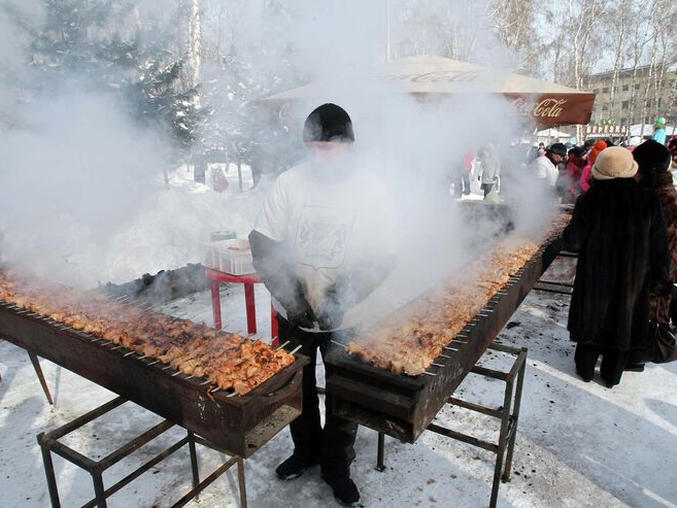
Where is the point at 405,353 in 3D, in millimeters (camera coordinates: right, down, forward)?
(317, 476, 2168)

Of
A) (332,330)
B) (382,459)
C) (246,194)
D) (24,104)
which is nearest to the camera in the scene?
(332,330)

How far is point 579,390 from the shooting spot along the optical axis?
430 centimetres

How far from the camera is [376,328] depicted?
262 cm

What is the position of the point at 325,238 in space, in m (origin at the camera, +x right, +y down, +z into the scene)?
(-0.08, -0.09, 2.67)

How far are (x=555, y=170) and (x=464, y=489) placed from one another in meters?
7.68

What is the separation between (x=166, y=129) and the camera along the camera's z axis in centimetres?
706

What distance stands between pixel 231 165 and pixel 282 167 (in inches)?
729

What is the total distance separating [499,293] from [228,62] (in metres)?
4.01

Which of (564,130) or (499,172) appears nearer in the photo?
(499,172)

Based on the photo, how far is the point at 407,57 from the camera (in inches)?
267

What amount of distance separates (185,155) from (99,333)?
6468 millimetres

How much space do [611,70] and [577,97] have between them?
29.4 m

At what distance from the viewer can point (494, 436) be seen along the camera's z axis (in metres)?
3.53

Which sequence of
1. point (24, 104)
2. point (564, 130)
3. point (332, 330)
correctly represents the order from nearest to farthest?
point (332, 330), point (24, 104), point (564, 130)

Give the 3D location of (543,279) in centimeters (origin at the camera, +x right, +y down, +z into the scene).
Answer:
(314, 39, 708)

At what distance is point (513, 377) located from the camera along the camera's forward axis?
2.75m

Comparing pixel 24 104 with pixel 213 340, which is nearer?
pixel 213 340

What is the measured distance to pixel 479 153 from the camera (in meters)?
12.5

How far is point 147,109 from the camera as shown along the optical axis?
6644 millimetres

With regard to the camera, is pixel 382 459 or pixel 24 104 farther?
pixel 24 104

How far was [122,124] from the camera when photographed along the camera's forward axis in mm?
6173

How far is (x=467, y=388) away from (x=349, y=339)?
2.11m
